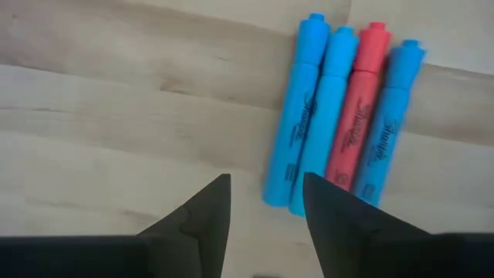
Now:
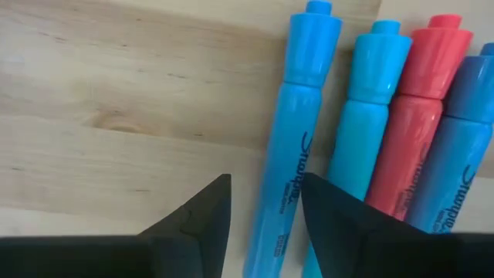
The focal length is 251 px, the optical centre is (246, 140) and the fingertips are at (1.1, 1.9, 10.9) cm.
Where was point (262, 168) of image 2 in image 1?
[277, 119]
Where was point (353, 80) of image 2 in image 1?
[325, 62]
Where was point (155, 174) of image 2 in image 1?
[199, 124]
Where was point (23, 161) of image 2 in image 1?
[105, 112]
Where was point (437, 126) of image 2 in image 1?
[374, 90]
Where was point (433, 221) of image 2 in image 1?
[369, 153]
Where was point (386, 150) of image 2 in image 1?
[346, 106]
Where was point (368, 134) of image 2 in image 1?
[335, 96]
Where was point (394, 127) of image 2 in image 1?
[350, 90]
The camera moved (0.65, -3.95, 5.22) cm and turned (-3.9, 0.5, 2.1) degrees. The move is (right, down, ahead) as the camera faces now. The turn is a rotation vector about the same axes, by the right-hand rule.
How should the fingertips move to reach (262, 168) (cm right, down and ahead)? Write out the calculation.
In image 1: (277, 119)
Lens distortion: small
Without the rotation = (277, 119) rotated by (3.9, -0.5, -2.1) degrees = (274, 101)
Shift in y = 101 − 168 = -67 px
Pixels from centre = 101 − 140 = -39 px
Depth = (focal length × move down − pixels from centre × move ahead) / shift = (251 × (-3.95) − (-39) × 5.22) / (-67) = (-991.45 − (-203.58)) / (-67) = -787.87 / (-67) = 11.8 cm
Right of the camera = (x − centre x) × depth / focal length = (262 − 246) × 11.8 / 251 = 0.8 cm
Down from the camera = (y − centre y) × depth / focal length = (168 − 140) × 11.8 / 251 = 1.3 cm
Offset = (right, down, depth) − fingertips = (0.8, 1.3, 11.8) − (1.1, 1.9, 10.9) = (-0.3, -0.6, 0.9) cm
Between the fingers? maybe
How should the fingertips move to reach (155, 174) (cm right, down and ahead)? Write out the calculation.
In image 1: (199, 124)
Lens distortion: small
Without the rotation = (199, 124) rotated by (3.9, -0.5, -2.1) degrees = (196, 108)
Shift in y = 108 − 174 = -66 px
Pixels from centre = 108 − 140 = -32 px
Depth = (focal length × move down − pixels from centre × move ahead) / shift = (251 × (-3.95) − (-32) × 5.22) / (-66) = (-991.45 − (-167.04)) / (-66) = -824.41 / (-66) = 12.5 cm
Right of the camera = (x − centre x) × depth / focal length = (155 − 246) × 12.5 / 251 = -4.5 cm
Down from the camera = (y − centre y) × depth / focal length = (174 − 140) × 12.5 / 251 = 1.7 cm
Offset = (right, down, depth) − fingertips = (-4.5, 1.7, 12.5) − (1.1, 1.9, 10.9) = (-5.6, -0.2, 1.6) cm
Between the fingers? no
